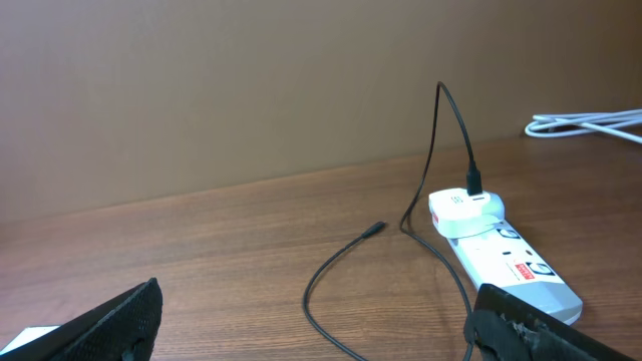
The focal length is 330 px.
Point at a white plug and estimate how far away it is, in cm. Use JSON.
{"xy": [466, 215], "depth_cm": 32.9}
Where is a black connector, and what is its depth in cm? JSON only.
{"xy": [473, 175], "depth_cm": 33.9}
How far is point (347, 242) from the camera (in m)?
0.419
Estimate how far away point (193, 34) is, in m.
0.545
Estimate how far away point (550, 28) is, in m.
0.515
